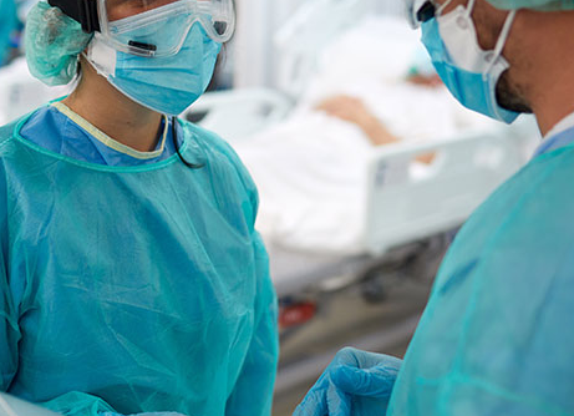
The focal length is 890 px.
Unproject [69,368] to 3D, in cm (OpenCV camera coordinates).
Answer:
(-30, 22, 125)

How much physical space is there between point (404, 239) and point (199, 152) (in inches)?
70.1

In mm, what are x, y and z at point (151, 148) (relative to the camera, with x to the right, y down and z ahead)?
(-215, -94, 1410)

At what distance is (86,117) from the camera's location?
1350 mm

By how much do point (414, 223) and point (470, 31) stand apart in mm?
2284

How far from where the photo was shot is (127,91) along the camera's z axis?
1342 millimetres

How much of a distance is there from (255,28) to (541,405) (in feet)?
14.3

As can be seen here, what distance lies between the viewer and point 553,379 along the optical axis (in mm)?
725

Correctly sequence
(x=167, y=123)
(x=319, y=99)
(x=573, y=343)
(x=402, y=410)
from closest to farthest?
(x=573, y=343), (x=402, y=410), (x=167, y=123), (x=319, y=99)

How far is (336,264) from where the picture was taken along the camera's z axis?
3.09 metres

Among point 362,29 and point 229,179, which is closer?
point 229,179

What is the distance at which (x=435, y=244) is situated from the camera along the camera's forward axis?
3627 millimetres

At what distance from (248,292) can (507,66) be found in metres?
0.67

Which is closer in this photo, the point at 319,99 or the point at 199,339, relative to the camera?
the point at 199,339

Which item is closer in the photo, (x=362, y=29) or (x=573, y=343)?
(x=573, y=343)

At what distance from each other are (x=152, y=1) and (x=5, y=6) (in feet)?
14.1

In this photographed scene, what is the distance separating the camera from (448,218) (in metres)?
3.30

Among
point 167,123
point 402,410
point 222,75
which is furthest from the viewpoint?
point 222,75

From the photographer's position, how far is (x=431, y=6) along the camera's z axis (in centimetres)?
96

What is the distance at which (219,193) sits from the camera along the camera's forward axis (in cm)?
146

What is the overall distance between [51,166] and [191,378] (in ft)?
1.25

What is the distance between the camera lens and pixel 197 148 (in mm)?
1464

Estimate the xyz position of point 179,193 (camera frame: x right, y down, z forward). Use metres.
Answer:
(-0.17, -0.02, 1.39)
